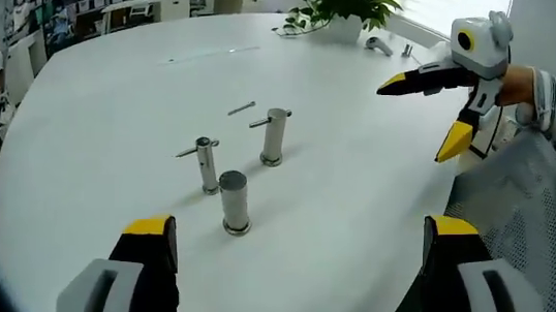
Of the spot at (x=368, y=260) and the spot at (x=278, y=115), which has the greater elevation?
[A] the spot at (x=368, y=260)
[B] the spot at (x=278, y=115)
B
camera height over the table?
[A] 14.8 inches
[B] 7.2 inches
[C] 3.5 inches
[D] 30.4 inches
B
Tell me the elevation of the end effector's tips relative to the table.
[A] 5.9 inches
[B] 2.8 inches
B
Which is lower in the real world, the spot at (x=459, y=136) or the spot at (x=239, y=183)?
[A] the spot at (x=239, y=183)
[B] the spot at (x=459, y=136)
A
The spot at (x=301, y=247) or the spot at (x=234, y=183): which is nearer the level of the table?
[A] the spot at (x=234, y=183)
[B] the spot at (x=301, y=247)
B
